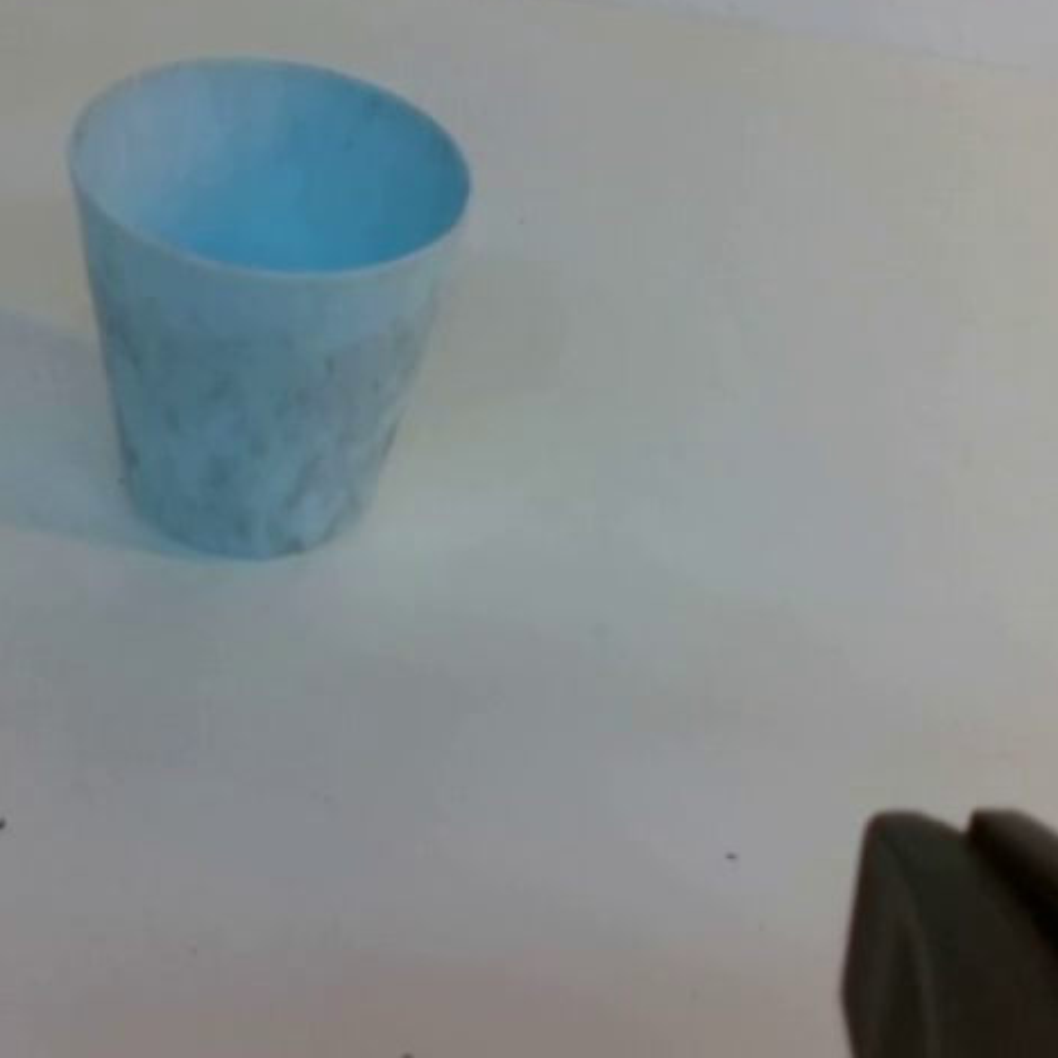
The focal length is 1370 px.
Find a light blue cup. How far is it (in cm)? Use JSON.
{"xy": [270, 207], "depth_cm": 28.1}
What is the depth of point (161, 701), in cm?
27.1
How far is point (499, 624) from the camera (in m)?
0.297
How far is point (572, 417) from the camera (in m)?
0.345
